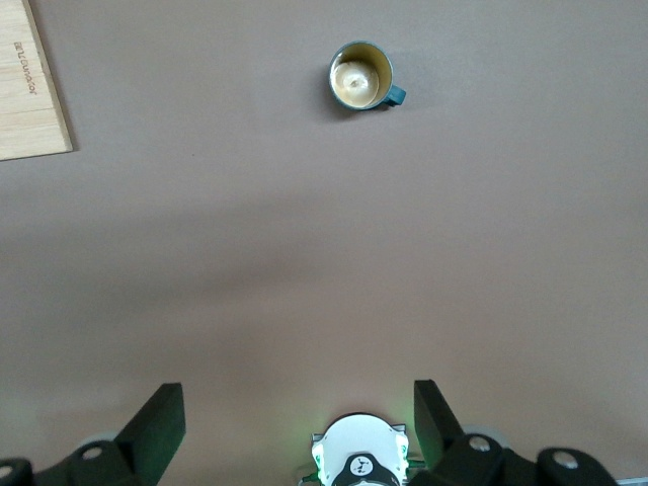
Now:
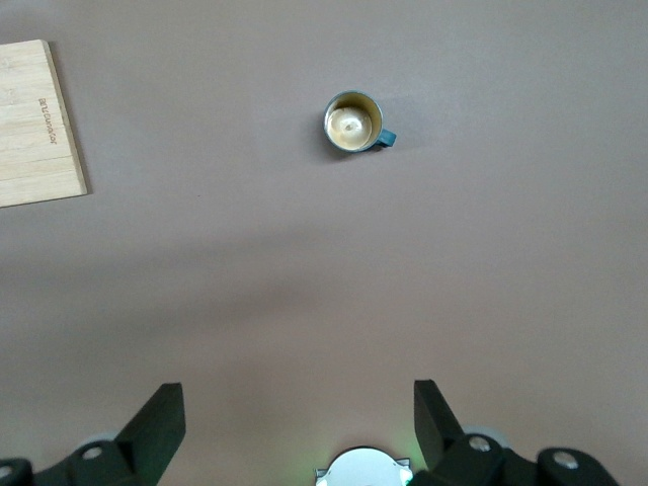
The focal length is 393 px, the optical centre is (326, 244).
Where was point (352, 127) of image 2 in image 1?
[358, 83]
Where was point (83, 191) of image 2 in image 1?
[68, 148]
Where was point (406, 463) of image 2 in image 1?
[402, 429]
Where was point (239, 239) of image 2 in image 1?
[236, 202]
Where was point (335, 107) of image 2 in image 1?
[341, 61]
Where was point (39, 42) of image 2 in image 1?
out of view
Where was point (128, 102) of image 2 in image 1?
[114, 50]
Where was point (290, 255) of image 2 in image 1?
[289, 220]
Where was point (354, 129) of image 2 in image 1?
[360, 85]
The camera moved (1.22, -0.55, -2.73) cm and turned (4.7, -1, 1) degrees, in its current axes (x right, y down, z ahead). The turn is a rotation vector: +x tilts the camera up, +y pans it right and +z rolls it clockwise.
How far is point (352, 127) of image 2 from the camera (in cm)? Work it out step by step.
In image 1: (358, 83)
Lens distortion: small
Without the rotation = (358, 83) rotated by (-4.7, 1, -1) degrees = (361, 119)
Parallax in x = 361 - 352 = 9 px, too small to triangulate
Depth by eye: about 62.5 cm
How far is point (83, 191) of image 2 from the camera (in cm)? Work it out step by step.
In image 1: (68, 148)
Lens distortion: small
Without the rotation = (68, 148) rotated by (-4.7, 1, -1) degrees = (80, 187)
Parallax in y = 187 - 191 = -4 px, too small to triangulate
Depth by eye: about 63.9 cm
